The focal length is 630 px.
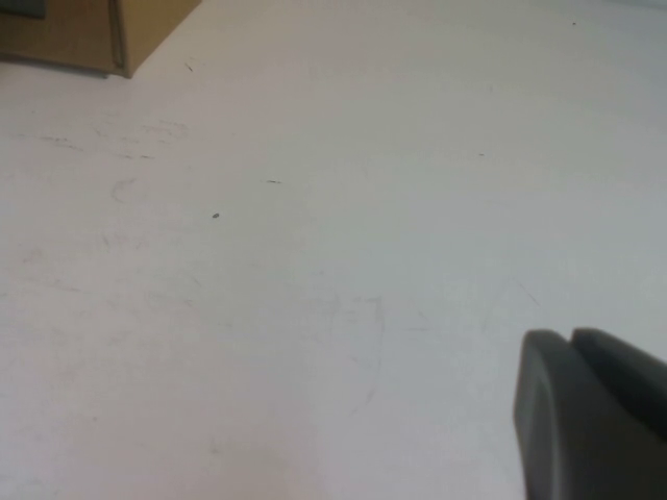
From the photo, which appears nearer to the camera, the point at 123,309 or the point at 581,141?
the point at 123,309

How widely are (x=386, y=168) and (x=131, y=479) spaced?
0.251 meters

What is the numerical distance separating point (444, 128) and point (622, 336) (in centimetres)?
20.4

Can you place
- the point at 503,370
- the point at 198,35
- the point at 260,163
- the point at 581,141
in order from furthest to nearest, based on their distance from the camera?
the point at 198,35, the point at 581,141, the point at 260,163, the point at 503,370

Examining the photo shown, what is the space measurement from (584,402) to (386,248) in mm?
260

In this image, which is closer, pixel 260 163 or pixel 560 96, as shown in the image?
pixel 260 163

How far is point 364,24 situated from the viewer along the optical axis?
1.947ft

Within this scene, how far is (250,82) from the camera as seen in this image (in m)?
0.478

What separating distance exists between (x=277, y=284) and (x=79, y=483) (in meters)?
0.128

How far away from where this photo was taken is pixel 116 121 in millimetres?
416

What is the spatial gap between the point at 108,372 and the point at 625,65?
53.4cm

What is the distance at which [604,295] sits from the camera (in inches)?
13.15

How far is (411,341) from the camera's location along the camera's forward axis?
0.295 meters

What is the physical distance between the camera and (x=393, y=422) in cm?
26.0

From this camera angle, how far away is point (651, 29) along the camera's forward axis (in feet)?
2.181

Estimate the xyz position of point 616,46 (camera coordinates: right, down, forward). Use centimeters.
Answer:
(28.2, -20.5, 61.5)

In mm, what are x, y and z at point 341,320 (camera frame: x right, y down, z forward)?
(8, 30, 300)

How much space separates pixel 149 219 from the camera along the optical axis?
343 millimetres

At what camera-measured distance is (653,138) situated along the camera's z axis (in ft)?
1.567

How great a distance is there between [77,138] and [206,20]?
0.219 meters

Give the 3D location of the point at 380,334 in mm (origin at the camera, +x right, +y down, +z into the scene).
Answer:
(26, 37, 296)

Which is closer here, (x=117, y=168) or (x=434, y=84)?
(x=117, y=168)

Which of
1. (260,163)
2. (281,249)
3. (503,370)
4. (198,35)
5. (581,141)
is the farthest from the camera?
(198,35)
